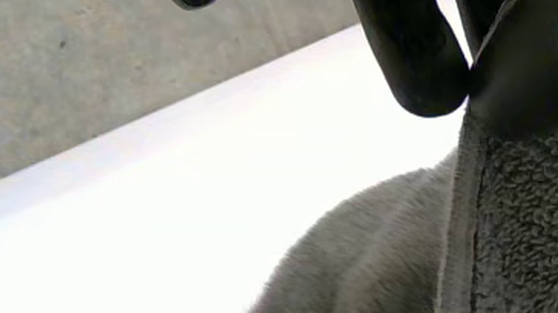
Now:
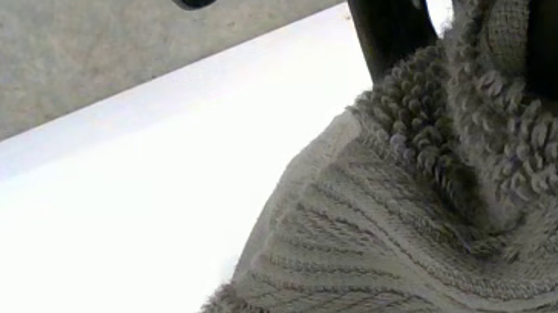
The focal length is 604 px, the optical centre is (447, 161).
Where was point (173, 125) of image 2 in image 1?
[103, 185]
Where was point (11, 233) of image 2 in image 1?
out of view
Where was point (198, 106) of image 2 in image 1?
[130, 166]
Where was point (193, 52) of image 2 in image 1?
[134, 111]
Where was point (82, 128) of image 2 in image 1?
[16, 190]
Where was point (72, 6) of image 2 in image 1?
[9, 71]
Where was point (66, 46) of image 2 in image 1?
[4, 110]
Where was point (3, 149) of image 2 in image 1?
out of view
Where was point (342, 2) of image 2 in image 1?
[283, 55]
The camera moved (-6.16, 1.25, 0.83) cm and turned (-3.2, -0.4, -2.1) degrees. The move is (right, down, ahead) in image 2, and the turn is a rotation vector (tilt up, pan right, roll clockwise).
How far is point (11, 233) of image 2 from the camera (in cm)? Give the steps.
Match in image 1: out of view, so can't triangulate
Estimated depth: about 41.7 cm
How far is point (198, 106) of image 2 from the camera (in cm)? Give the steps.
Match in image 1: (130, 166)
Lens distortion: small
With the camera's turn undone = (130, 166) rotated by (3.2, 0.4, 2.1) degrees = (135, 121)
Disparity in x = 135 - 198 = -63 px
Pixels from centre = 135 - 447 = -312 px
Depth = (focal length * move right - pixels from centre * move ahead) / disparity = (604 * (-6.16) - (-312) * 0.83) / (-63) = (-3720.64 - (-258.96)) / (-63) = -3461.68 / (-63) = 54.9 cm
